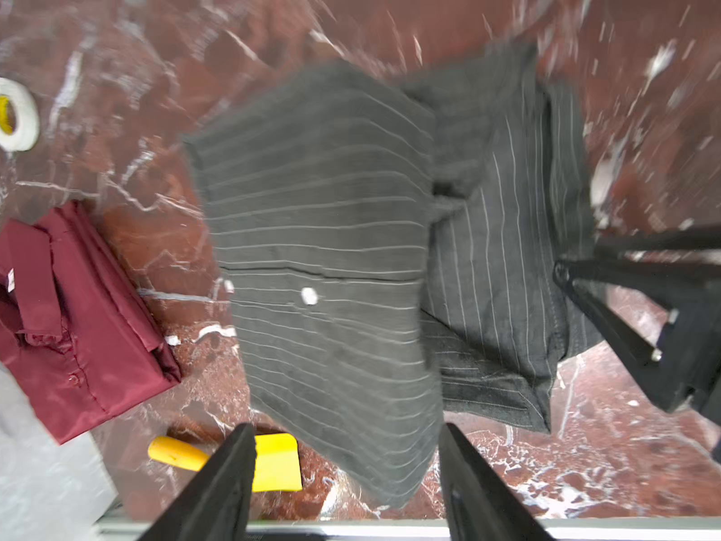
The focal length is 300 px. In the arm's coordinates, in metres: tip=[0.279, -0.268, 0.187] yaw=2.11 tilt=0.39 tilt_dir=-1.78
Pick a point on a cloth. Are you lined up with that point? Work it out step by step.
Cloth: pixel (64, 322)
Going straight down, the gripper lands at: (404, 289)
Gap right in the picture ≈ -0.405 m
Gap up in the picture ≈ -0.061 m
Picture right, in the arm's axes = (cos(yaw), sin(yaw)) = (cos(2.11), sin(2.11)) = (-0.513, 0.858)
Picture up, in the arm's axes = (-sin(yaw), cos(yaw)) = (-0.858, -0.513)
Move = gap right × picture right + gap up × picture up = -0.405 × (-0.513, 0.858) + (-0.061) × (-0.858, -0.513) = (0.260, -0.316) m
New position = tip + move = (0.279, -0.268) + (0.260, -0.316) = (0.539, -0.584) m
Length of the move = √(0.260² + (-0.316)²) = 0.409 m
Lined up (within 0.02 m)? 0.409 ≥ 0.02, so no
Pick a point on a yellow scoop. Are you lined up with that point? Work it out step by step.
Yellow scoop: pixel (277, 463)
Going straight down, the gripper lands at: (404, 289)
Gap right in the picture ≈ -0.129 m
Gap up in the picture ≈ -0.188 m
Picture right, in the arm's axes = (cos(yaw), sin(yaw)) = (cos(2.11), sin(2.11)) = (-0.513, 0.858)
Picture up, in the arm's axes = (-sin(yaw), cos(yaw)) = (-0.858, -0.513)
Move = gap right × picture right + gap up × picture up = -0.129 × (-0.513, 0.858) + (-0.188) × (-0.858, -0.513) = (0.227, -0.014) m
New position = tip + move = (0.279, -0.268) + (0.227, -0.014) = (0.506, -0.282) m
Length of the move = √(0.227² + (-0.014)²) = 0.227 m
Lined up (within 0.02 m)? 0.227 ≥ 0.02, so no
